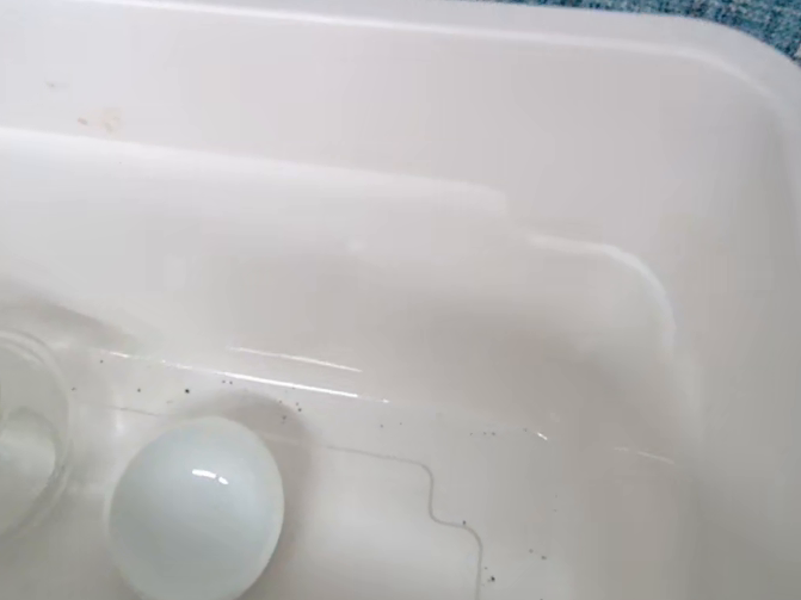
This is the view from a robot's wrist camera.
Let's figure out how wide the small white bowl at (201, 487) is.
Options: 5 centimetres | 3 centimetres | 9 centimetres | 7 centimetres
7 centimetres
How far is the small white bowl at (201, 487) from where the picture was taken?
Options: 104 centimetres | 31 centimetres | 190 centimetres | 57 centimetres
31 centimetres
